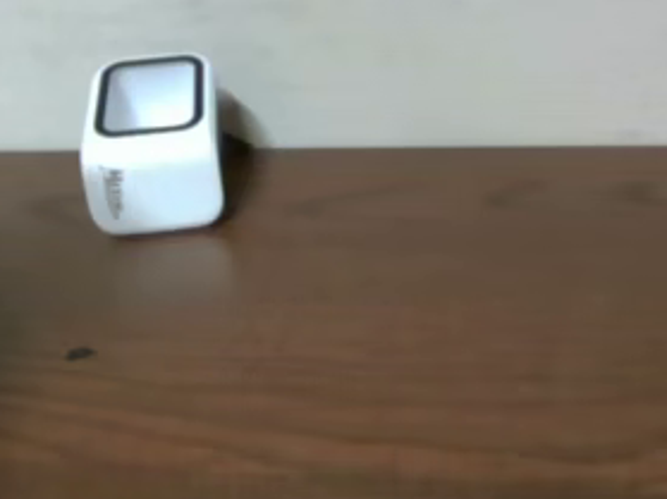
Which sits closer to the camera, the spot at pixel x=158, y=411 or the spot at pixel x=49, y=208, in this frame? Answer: the spot at pixel x=158, y=411
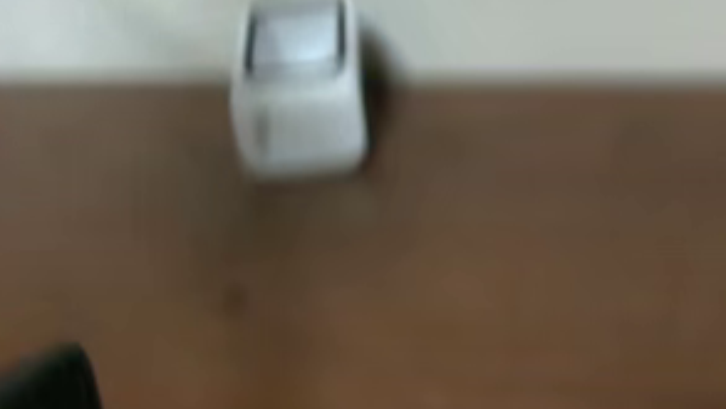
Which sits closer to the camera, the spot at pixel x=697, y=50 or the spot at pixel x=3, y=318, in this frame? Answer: the spot at pixel x=3, y=318
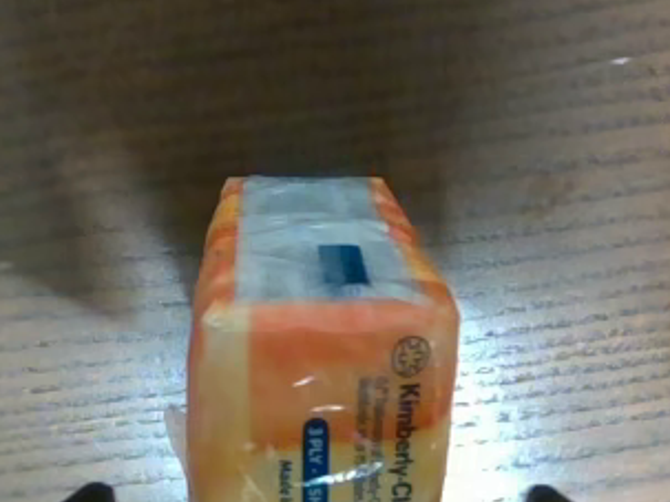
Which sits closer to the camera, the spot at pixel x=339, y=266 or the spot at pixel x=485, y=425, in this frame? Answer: the spot at pixel x=339, y=266
